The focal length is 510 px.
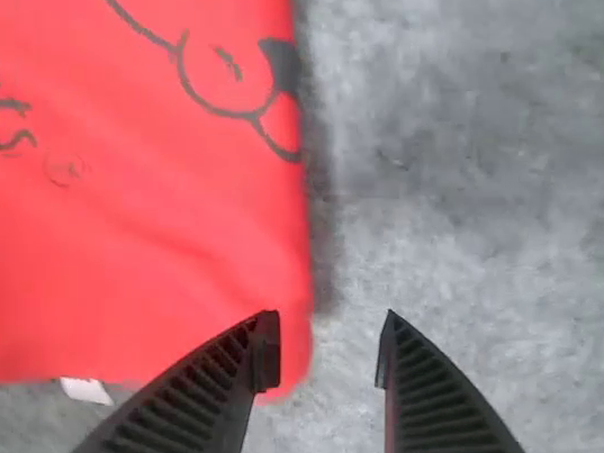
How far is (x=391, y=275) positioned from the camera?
0.167 meters

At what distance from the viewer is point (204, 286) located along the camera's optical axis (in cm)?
15.6

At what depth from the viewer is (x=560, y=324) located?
163 millimetres

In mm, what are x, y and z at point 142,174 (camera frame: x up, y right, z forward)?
(15, -47, 150)

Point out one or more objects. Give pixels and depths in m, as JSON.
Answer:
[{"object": "bare grey table", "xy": [484, 143], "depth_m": 0.155}, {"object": "folded red shirt", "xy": [111, 175], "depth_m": 0.151}]

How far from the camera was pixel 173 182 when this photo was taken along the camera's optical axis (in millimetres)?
150

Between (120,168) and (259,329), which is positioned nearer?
(259,329)

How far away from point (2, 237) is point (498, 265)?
0.155 metres

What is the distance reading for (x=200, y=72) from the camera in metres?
0.143

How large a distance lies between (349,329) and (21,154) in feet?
0.376

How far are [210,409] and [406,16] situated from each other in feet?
0.394

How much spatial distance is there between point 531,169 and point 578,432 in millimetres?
93

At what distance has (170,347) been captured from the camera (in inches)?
6.36

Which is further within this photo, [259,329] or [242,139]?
[242,139]

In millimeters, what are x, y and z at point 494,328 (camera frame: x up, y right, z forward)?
(-34, 64, 166)

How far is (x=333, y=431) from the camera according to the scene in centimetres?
18.1

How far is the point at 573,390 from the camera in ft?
0.550
